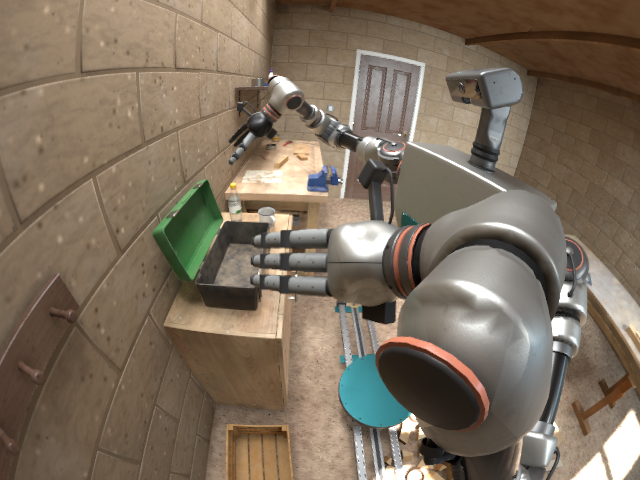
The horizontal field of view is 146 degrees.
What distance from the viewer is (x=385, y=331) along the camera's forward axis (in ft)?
5.657

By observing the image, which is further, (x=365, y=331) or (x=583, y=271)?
(x=365, y=331)

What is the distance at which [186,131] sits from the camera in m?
0.825

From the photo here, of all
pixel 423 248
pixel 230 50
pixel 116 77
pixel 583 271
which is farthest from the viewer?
pixel 230 50

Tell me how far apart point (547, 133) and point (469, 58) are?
5.383 ft

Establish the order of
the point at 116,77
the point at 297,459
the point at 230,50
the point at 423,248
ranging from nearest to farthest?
the point at 423,248, the point at 116,77, the point at 297,459, the point at 230,50

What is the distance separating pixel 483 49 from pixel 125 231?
4170 mm

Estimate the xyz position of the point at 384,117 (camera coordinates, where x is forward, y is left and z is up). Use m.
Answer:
(2.899, -0.828, 1.573)

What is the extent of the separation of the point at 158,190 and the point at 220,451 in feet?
4.284

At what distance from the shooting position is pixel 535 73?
2151 millimetres

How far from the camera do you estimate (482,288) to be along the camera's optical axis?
71mm

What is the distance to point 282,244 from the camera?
24.9 centimetres

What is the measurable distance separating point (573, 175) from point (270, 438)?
4285 millimetres

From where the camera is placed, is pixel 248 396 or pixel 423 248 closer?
pixel 423 248

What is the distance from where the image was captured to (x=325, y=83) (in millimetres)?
2640

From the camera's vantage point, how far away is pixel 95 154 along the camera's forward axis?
1.234 ft

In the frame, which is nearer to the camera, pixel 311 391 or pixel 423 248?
pixel 423 248

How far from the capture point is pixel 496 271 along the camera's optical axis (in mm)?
76

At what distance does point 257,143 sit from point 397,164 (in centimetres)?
198.7

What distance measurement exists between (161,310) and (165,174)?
462mm

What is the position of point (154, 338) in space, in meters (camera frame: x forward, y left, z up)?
(0.652, 0.538, -0.320)

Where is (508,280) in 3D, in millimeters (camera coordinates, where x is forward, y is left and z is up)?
(71, -67, -14)

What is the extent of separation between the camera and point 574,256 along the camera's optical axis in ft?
0.849
